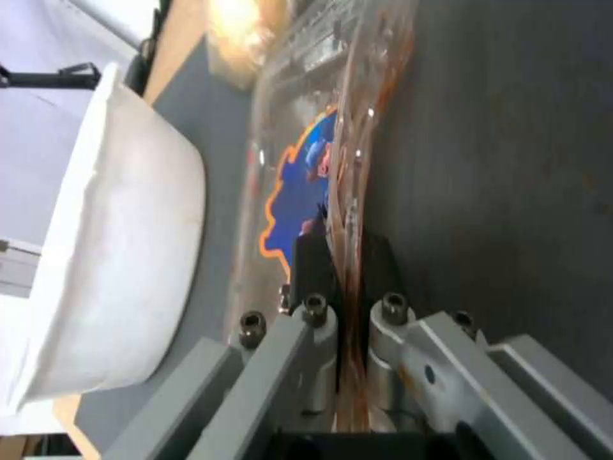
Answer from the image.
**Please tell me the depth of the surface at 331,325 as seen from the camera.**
Depth: 3.7 inches.

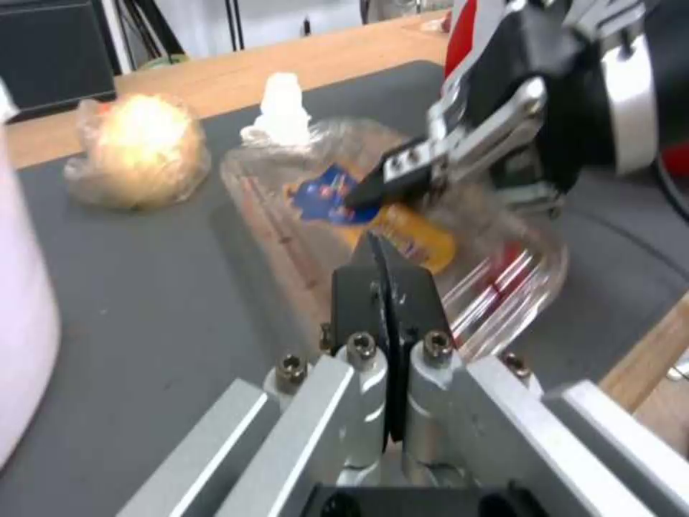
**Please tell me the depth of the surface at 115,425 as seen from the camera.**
Depth: 6.1 inches.

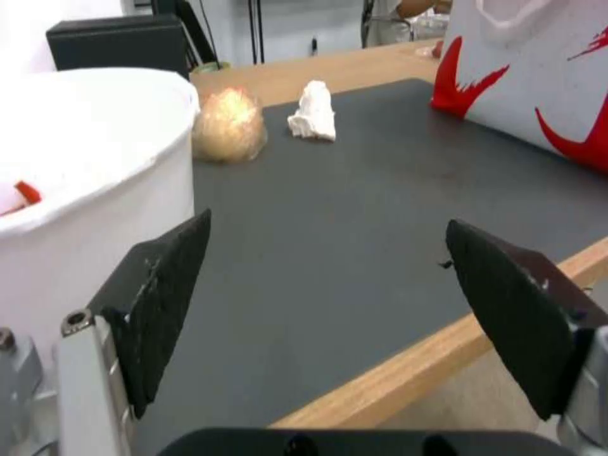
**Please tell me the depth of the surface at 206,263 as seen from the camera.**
Depth: 9.7 inches.

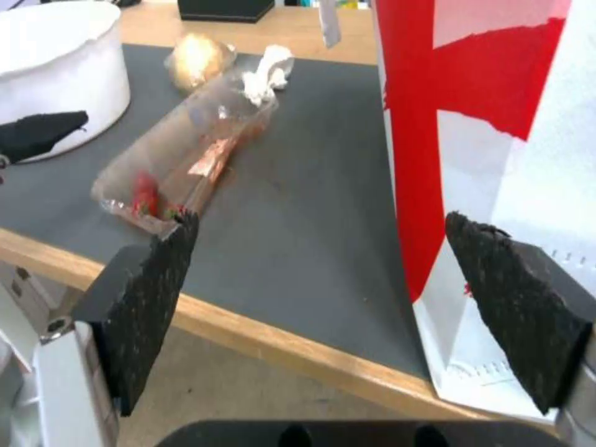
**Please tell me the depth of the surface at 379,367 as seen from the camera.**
Depth: 8.3 inches.

